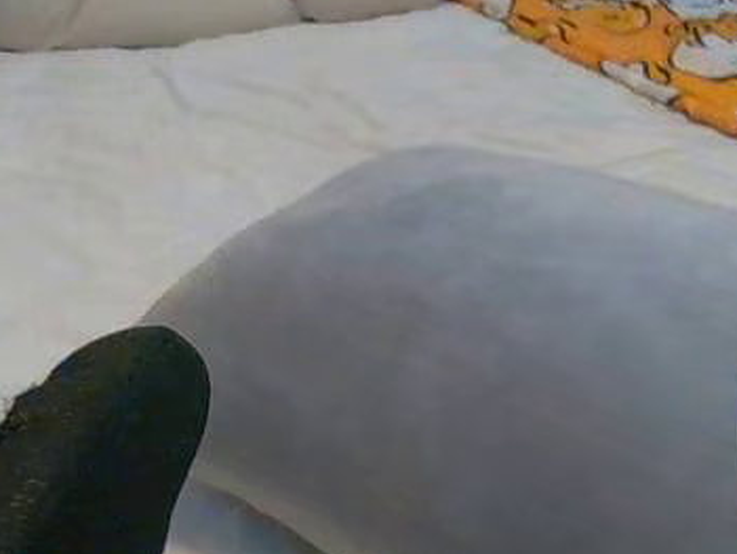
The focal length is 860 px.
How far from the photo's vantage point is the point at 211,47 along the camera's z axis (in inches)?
38.45

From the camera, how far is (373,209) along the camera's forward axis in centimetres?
31.9

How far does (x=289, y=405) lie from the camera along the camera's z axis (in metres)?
0.29

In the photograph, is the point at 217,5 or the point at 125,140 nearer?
the point at 125,140

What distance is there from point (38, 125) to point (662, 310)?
0.67 m

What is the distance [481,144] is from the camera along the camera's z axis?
76.3 centimetres

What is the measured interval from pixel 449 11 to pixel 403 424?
0.94 metres

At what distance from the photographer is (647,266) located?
26.6cm

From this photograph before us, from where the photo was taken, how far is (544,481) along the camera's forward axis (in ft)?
0.79

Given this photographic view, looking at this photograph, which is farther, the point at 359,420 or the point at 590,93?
the point at 590,93

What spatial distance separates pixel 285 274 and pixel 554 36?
30.81 inches

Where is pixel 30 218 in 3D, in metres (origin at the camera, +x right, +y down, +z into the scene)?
(-0.243, -0.041, 0.632)

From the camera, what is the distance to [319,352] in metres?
0.29

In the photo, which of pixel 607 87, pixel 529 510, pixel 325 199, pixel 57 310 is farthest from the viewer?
pixel 607 87

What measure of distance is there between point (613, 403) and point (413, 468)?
0.215 ft

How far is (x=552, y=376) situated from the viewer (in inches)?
9.84

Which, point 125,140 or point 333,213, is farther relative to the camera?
point 125,140

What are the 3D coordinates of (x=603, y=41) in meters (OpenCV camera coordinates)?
(0.268, -0.268, 0.985)

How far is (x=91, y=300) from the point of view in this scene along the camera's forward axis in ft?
1.77

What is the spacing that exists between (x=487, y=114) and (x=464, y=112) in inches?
0.87

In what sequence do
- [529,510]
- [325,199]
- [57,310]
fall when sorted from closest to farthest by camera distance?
[529,510] < [325,199] < [57,310]

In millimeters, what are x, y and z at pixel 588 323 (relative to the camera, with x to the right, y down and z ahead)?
(66, 14, 255)

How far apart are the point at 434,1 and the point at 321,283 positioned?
36.07 inches
